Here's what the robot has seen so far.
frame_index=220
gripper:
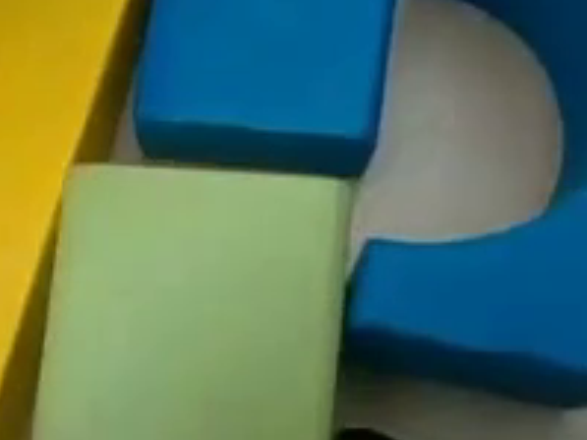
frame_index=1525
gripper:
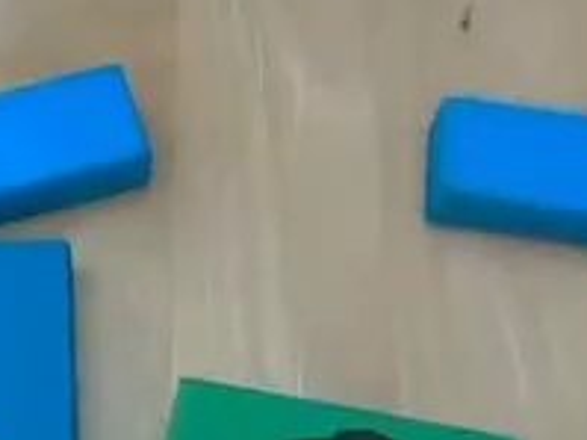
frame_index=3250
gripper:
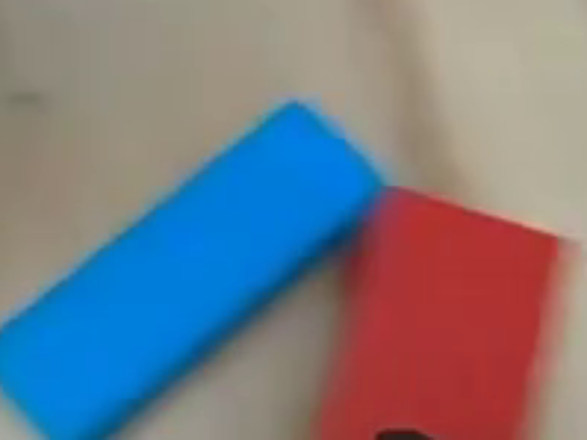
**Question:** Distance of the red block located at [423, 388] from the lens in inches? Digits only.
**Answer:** 6

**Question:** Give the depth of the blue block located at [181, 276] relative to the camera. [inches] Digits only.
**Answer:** 6

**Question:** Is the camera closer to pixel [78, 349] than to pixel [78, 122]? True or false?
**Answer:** true

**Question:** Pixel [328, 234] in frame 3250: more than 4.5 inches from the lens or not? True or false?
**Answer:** true

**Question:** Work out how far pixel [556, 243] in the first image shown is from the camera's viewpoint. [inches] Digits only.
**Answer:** 4

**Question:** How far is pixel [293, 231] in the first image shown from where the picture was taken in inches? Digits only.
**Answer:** 4

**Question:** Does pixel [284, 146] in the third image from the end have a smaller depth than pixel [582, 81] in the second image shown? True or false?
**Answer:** true

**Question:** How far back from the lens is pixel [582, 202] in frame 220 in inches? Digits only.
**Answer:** 4

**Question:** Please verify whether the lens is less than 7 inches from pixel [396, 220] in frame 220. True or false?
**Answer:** true

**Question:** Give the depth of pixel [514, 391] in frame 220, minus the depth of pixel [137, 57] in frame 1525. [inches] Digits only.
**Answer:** -5

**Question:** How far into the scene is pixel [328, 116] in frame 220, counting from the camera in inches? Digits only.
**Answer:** 4

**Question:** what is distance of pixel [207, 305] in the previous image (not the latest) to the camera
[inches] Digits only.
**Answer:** 8

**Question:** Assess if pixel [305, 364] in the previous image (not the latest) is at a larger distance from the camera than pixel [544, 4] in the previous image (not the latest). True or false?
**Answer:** false

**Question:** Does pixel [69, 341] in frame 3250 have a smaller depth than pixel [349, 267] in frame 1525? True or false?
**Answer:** true

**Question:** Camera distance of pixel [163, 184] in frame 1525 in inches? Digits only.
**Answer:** 9

